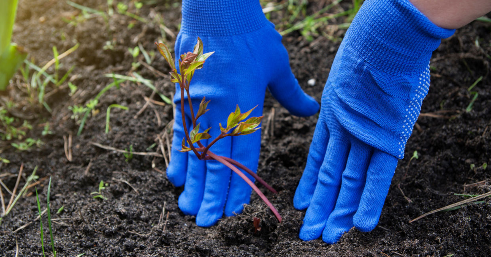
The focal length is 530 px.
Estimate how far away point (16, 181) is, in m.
0.580
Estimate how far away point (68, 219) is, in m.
0.518
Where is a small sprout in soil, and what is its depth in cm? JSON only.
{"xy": [231, 124], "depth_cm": 43.3}
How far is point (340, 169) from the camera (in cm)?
48.5
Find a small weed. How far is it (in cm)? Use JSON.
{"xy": [472, 94], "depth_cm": 58.6}
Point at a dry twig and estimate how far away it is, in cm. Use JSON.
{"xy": [124, 151], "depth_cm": 57.5}
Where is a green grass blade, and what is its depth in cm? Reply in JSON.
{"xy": [141, 81], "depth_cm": 64.2}
